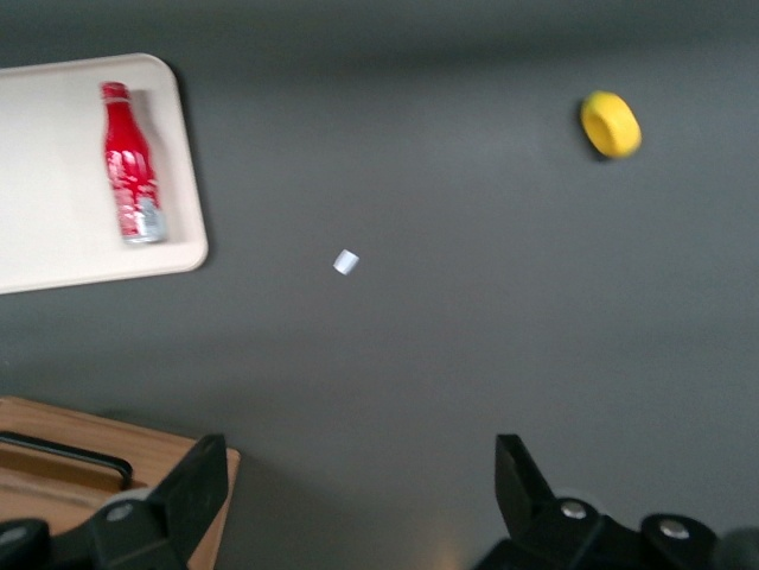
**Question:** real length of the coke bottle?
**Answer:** Somewhere around 192 mm.

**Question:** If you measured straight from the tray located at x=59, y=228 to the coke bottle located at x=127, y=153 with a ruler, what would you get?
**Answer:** My estimate is 152 mm.

